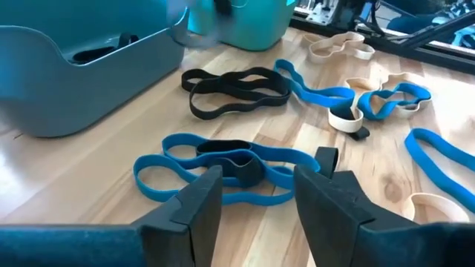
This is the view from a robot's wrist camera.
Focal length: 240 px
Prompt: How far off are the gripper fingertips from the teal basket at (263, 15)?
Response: 35.8 cm

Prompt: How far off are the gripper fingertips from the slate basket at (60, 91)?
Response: 20.2 cm

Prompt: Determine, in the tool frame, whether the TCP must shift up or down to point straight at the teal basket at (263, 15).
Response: up

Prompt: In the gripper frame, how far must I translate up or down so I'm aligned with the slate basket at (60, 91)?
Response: 2.0 cm up

